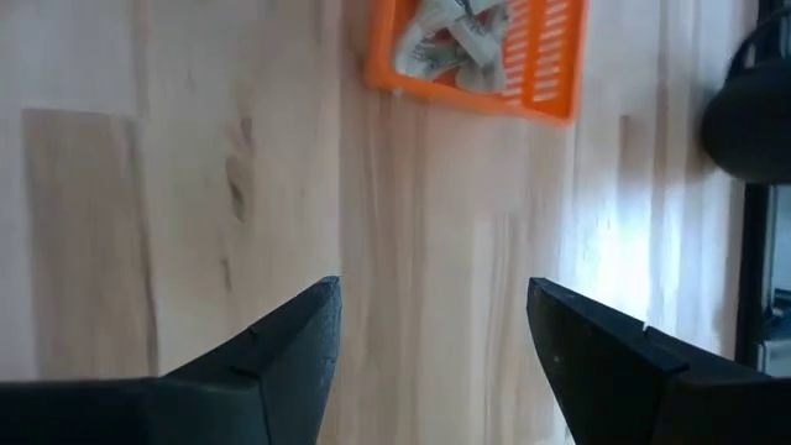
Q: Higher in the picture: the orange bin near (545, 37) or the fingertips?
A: the orange bin near (545, 37)
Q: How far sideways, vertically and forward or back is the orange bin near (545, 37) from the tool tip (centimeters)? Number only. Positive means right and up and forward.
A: (7.1, 7.5, 15.0)
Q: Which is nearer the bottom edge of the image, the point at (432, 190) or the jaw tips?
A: the jaw tips
